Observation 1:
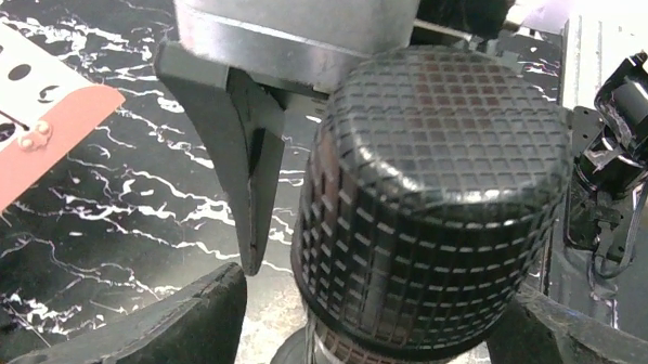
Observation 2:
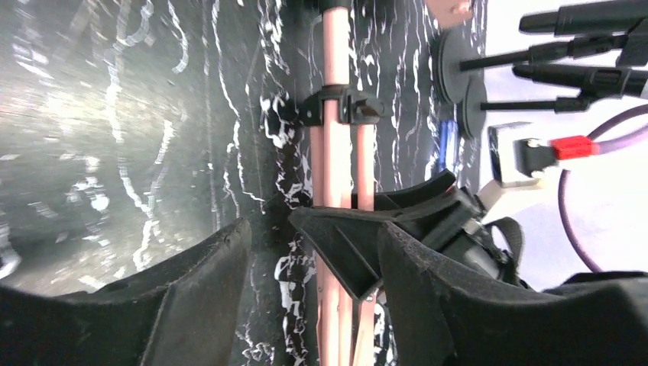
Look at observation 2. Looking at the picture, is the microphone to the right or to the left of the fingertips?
right

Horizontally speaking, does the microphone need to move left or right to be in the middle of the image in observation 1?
left

